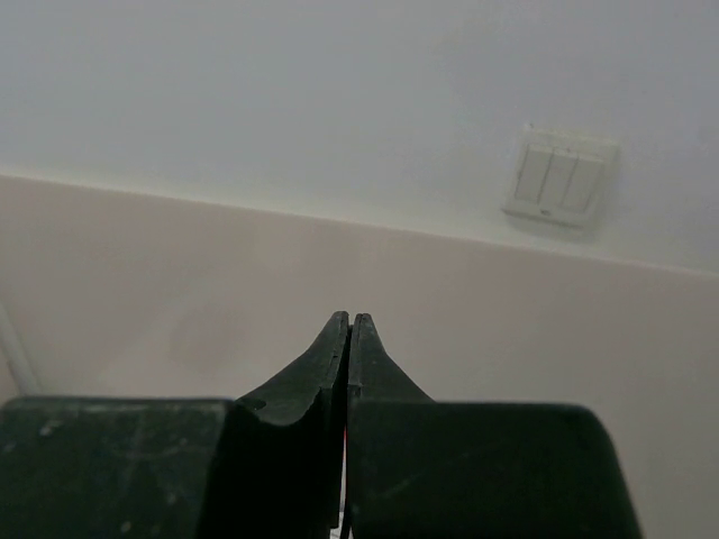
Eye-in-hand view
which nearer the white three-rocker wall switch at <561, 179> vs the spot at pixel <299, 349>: white three-rocker wall switch at <561, 179>
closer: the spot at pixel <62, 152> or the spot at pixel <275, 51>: spot at pixel <275, 51>
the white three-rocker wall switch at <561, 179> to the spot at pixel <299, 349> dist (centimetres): 39.4
